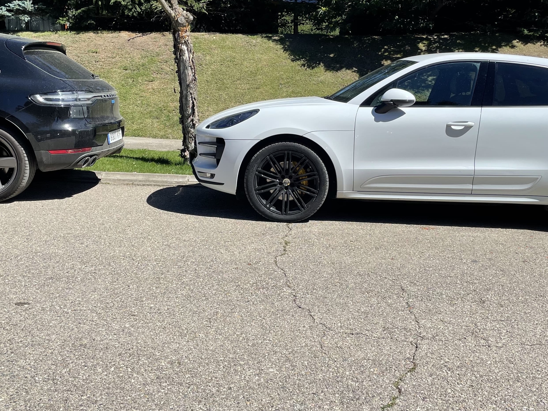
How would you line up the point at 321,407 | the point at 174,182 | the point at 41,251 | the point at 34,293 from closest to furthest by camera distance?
the point at 321,407
the point at 34,293
the point at 41,251
the point at 174,182

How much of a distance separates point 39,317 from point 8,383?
0.84 metres

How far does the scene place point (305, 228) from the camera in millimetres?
6472

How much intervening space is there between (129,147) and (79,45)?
7.97 meters

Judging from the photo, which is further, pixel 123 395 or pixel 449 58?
pixel 449 58

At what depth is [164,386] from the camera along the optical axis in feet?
10.5

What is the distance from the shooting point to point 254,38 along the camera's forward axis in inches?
728

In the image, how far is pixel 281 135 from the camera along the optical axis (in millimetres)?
6492

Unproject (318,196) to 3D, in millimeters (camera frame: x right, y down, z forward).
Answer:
(451, -96, 6536)

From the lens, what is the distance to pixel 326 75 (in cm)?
1658

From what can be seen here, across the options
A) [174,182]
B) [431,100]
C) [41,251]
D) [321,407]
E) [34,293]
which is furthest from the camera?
[174,182]

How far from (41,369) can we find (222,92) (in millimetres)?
12810

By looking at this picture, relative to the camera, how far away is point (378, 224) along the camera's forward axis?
22.0 ft

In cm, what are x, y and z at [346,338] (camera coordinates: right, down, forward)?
(42, 77, 383)

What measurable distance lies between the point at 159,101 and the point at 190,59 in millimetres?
5857

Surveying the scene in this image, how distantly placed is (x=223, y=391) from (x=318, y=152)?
3699 millimetres

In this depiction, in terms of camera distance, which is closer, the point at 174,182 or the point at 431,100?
the point at 431,100

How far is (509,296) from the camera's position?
15.2ft

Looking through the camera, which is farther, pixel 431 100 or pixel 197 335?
pixel 431 100

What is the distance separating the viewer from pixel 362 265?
5281 mm

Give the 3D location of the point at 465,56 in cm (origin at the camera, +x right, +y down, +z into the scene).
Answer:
(198, -154, 663)

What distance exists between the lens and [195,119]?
958 centimetres

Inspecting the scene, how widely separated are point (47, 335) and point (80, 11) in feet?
54.1
